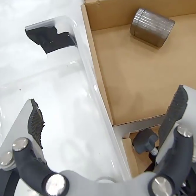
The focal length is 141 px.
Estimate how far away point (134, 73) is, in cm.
26.7
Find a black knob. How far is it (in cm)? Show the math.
Location: (145, 139)
Opposite edges: (144, 151), (146, 128)
Apparent size = sqrt((146 - 144)**2 + (151 - 128)**2) = 23 px
Physical size ~ 2.7 cm
Depth = focal length * physical size / apparent size = 141 * 2.7 / 23 = 16.6 cm
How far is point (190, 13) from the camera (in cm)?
30.0
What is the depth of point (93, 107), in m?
0.252
